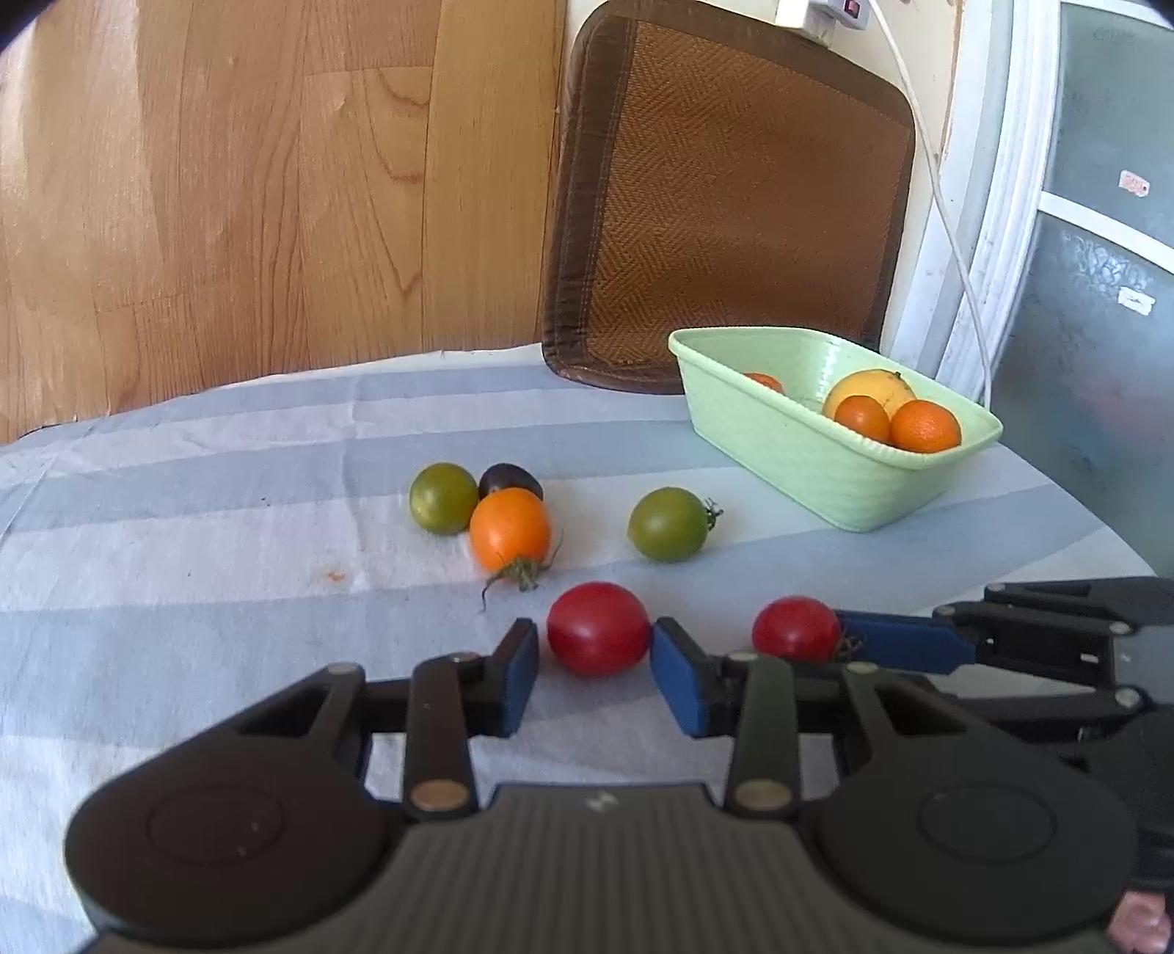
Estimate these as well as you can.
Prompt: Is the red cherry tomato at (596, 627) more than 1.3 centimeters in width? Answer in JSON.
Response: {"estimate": true}

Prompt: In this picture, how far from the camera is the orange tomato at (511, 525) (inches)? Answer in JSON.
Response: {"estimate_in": 7.3}

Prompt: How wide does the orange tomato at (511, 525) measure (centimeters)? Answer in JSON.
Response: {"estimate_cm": 2.8}

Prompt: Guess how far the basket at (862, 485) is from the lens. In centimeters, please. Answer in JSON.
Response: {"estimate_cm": 22.6}

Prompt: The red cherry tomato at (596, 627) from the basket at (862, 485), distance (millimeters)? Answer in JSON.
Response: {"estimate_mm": 147}

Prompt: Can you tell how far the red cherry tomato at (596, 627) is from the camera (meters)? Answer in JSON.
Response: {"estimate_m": 0.149}

